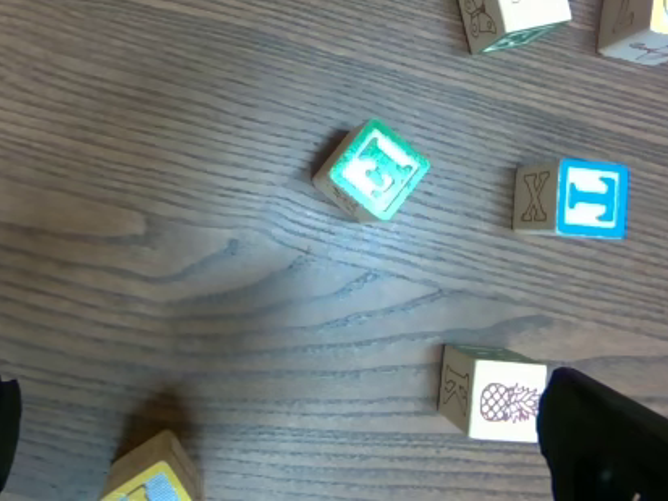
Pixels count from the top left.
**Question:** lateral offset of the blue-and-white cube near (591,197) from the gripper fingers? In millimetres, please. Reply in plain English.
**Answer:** Seen from the wrist camera, the blue-and-white cube near (591,197) is offset from the fingertips by 134 millimetres to the right.

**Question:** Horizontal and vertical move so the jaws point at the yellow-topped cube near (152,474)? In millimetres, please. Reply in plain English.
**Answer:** To face the yellow-topped cube near (152,474) head-on, the hand should translate 38 millimetres to the left and 95 millimetres down.

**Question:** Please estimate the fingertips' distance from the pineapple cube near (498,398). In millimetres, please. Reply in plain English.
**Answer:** The straight-line distance between the gripper tips and the pineapple cube near (498,398) is 148 millimetres.

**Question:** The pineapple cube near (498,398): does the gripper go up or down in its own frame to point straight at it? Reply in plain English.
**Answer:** For pointing at the pineapple cube near (498,398), the required vertical shift in the end effector's frame is down.

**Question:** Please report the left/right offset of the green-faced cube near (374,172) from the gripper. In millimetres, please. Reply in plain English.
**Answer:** With respect to the gripper tips, the lateral displacement of the green-faced cube near (374,172) is 44 millimetres to the right.

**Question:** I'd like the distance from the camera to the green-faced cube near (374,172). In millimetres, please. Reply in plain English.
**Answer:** Measured from the camera, the green-faced cube near (374,172) is 201 millimetres away.

